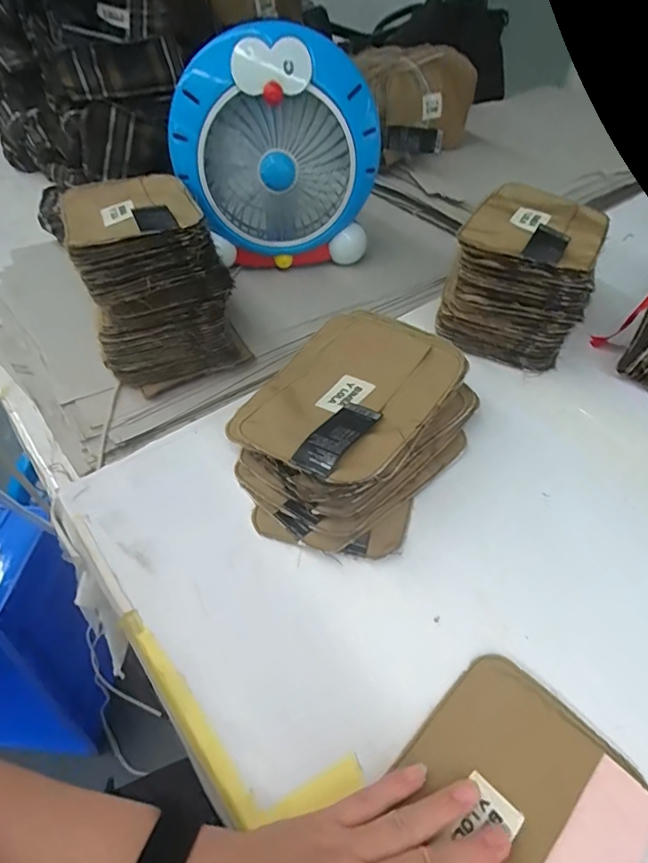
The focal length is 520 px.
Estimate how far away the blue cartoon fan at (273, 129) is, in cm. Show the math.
Edges: (270, 19), (270, 268)
True size ≈ 30.9 cm
Size in pixels = 268 − 19 = 249 px
Depth = focal length × true size ÷ size in pixels = 520 × 30.9 ÷ 249 = 64.5 cm
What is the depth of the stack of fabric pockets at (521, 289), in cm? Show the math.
Edges: (546, 192), (496, 362)
True size ≈ 20.0 cm
Size in pixels = √((546 − 496)² + (362 − 192)²) = 177 px
Depth = focal length × true size ÷ size in pixels = 520 × 20.0 ÷ 177 = 58.8 cm
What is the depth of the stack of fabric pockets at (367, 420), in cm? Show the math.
Edges: (415, 327), (277, 541)
True size ≈ 22.9 cm
Size in pixels = √((415 − 277)² + (541 − 327)²) = 255 px
Depth = focal length × true size ÷ size in pixels = 520 × 22.9 ÷ 255 = 46.7 cm
